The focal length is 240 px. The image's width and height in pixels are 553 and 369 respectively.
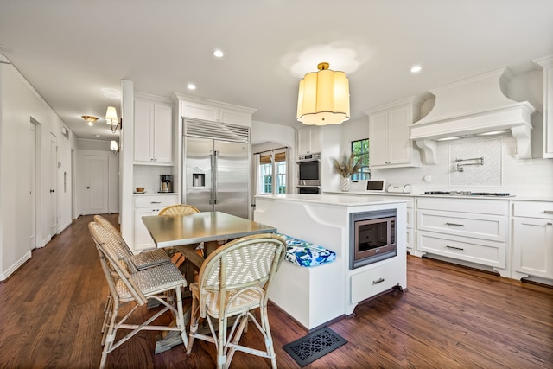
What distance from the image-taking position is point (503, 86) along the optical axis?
10.8 feet

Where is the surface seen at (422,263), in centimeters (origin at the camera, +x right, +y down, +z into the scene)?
(214, 115, 355)

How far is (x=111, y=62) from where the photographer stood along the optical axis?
118 inches

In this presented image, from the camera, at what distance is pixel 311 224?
2344 mm

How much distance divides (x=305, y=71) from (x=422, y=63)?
4.63 ft

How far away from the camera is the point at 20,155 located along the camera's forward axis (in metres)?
3.30

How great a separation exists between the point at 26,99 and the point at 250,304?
178 inches

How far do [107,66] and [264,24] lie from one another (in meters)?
2.18

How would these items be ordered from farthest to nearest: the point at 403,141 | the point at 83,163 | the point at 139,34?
the point at 83,163 → the point at 403,141 → the point at 139,34

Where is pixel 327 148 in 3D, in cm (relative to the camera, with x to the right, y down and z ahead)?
(117, -83, 554)

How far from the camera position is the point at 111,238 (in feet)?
5.46

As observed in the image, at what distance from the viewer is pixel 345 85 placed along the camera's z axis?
256cm

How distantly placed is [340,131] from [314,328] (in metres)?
4.70

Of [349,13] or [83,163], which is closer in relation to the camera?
[349,13]

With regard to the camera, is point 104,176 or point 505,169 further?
point 104,176

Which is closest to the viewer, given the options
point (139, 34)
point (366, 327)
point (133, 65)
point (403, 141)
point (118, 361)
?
point (118, 361)

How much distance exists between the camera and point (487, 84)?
3.17m

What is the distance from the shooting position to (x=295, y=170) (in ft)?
20.6

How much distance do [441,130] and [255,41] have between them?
114 inches

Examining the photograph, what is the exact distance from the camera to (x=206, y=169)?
4.30 m

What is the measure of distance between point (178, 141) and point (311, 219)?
2845 millimetres

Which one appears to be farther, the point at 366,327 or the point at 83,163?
the point at 83,163

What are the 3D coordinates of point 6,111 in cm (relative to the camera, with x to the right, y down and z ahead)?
(-323, -88, 292)
